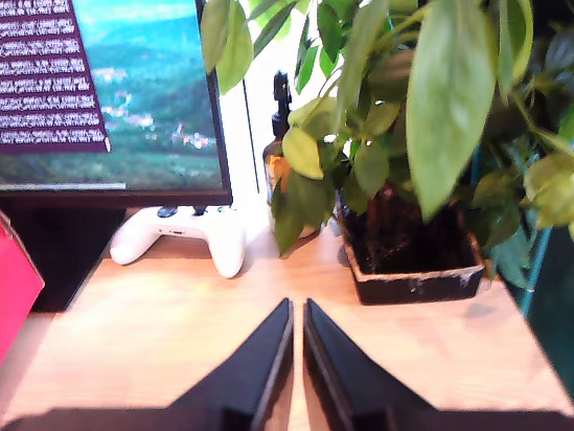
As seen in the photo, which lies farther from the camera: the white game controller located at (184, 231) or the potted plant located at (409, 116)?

The white game controller.

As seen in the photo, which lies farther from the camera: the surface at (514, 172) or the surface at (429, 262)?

The surface at (429, 262).

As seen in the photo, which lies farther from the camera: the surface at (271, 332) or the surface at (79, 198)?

The surface at (79, 198).

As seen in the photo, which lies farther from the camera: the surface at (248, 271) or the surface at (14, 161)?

The surface at (248, 271).

